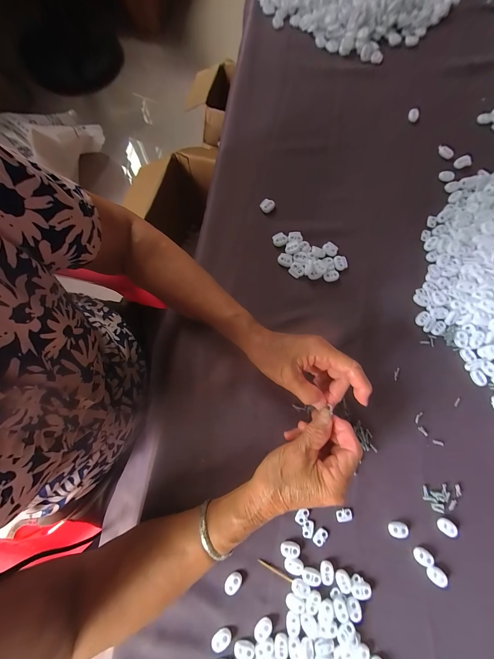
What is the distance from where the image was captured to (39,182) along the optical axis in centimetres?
20.0

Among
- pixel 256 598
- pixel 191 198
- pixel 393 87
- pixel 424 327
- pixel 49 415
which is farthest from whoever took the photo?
pixel 191 198

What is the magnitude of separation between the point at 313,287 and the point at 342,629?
16.33 inches

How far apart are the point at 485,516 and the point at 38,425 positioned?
0.513 metres

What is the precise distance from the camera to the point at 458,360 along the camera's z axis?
0.342m

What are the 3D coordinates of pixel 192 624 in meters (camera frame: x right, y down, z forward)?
(-0.064, 0.340, 0.254)

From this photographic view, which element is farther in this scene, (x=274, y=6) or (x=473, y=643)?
(x=274, y=6)

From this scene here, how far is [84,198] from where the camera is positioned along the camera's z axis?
244mm

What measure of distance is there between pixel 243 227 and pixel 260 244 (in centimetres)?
4.2

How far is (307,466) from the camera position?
0.227 m

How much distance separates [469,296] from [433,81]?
0.414m

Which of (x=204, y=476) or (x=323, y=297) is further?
(x=323, y=297)

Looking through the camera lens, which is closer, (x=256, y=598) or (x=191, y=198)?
(x=256, y=598)

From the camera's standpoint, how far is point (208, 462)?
0.294 meters

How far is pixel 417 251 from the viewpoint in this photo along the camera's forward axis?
383mm

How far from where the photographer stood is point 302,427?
0.268 m

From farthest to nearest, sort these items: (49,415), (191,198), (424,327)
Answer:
(191,198)
(424,327)
(49,415)

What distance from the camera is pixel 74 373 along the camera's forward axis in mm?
232

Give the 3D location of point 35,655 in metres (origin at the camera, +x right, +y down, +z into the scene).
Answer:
(-0.171, 0.263, 0.171)

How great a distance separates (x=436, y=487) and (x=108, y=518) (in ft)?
1.461

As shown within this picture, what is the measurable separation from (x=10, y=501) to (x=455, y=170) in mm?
705

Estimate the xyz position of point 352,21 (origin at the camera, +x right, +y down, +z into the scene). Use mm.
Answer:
(187, -550, 466)

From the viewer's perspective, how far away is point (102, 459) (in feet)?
1.066
